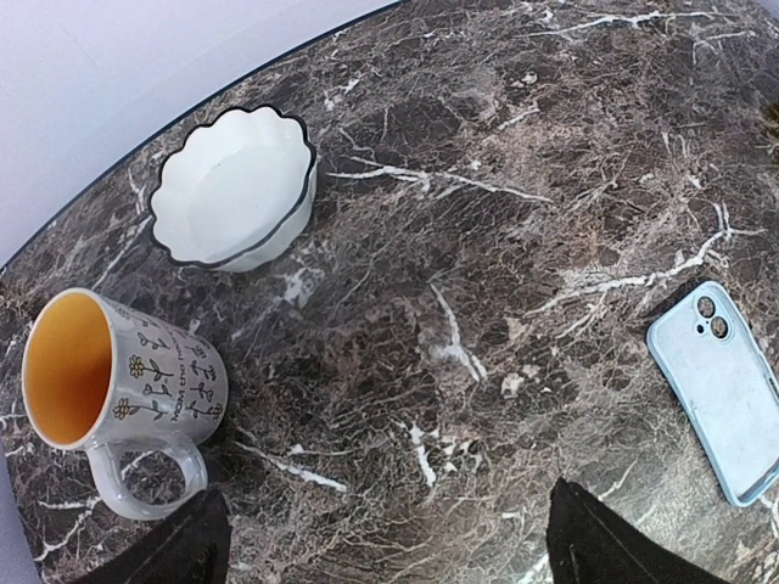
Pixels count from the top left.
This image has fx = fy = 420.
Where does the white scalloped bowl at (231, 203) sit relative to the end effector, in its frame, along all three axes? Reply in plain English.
12.2 centimetres left, 2.5 centimetres up and 25.4 centimetres forward in the gripper frame.
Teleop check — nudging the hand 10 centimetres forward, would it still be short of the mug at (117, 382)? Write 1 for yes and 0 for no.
0
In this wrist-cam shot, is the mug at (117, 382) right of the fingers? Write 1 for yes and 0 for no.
0
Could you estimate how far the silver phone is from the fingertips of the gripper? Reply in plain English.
25.5 centimetres.
